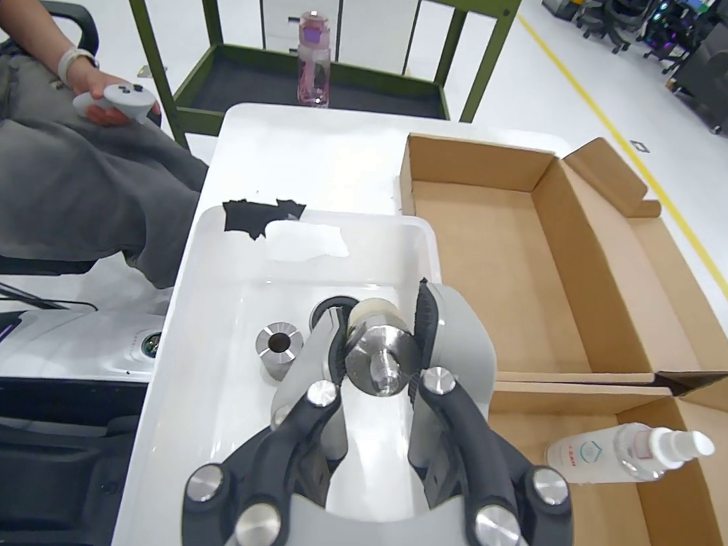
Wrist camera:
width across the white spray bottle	41 mm
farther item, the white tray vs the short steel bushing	the short steel bushing
